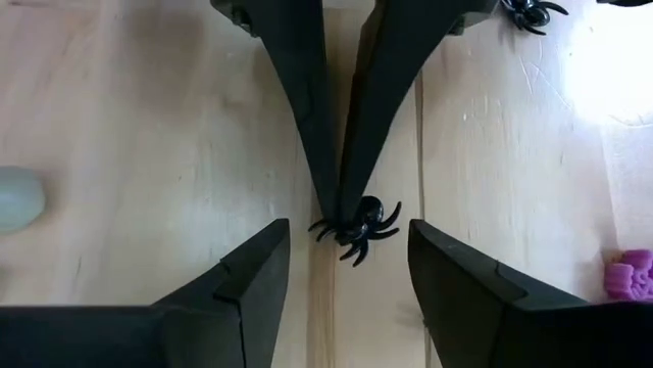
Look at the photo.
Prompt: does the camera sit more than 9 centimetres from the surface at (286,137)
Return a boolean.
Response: true

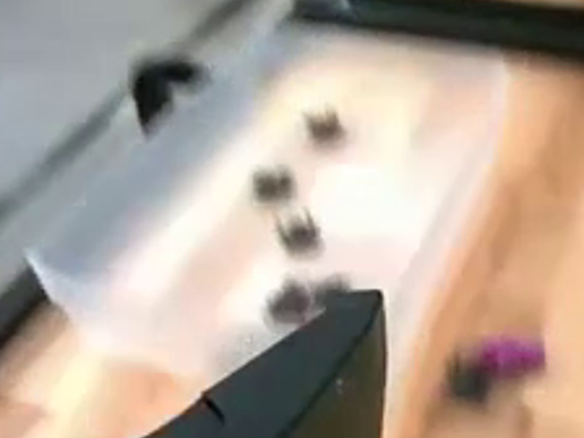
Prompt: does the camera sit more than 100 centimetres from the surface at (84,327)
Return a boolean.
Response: false

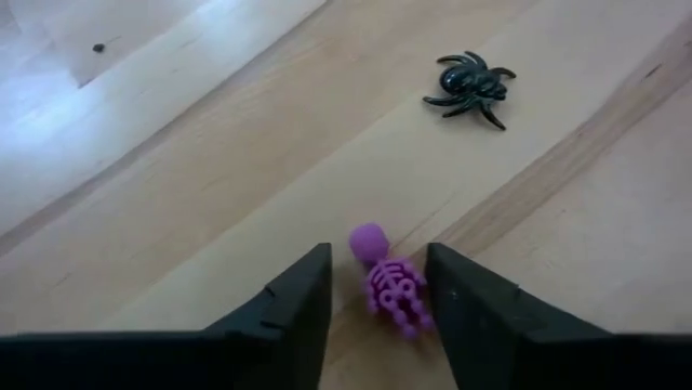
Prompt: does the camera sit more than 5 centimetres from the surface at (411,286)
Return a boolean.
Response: true

